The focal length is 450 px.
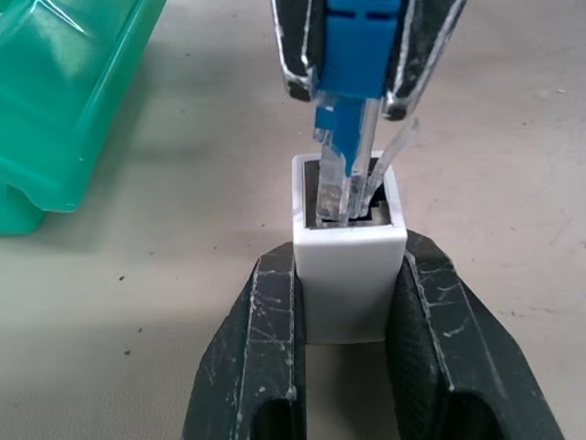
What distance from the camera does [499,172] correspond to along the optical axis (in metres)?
0.12

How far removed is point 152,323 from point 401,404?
0.180 feet

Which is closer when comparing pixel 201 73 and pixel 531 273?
pixel 531 273

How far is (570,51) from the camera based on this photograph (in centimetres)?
14.7

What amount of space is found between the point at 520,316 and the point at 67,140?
10.4cm

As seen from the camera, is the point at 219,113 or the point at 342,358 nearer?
the point at 342,358

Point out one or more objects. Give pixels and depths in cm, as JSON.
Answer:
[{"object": "white coupler", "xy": [347, 260], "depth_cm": 7.5}]

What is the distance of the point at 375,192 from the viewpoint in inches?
3.08

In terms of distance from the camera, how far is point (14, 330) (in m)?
0.10

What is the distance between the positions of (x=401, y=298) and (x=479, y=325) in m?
0.01

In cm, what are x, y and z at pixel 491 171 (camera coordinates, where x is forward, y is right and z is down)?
(11.8, 5.2, -1.3)

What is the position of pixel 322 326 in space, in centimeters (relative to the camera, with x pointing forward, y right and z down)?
(8.7, 0.6, 2.1)

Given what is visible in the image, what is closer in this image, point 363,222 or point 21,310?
point 363,222

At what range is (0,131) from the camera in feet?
0.28

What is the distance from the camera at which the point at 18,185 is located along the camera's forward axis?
9.2 cm

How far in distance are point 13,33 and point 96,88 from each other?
0.02m

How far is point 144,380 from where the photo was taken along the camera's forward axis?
90 millimetres

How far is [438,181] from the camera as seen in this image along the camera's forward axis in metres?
0.12
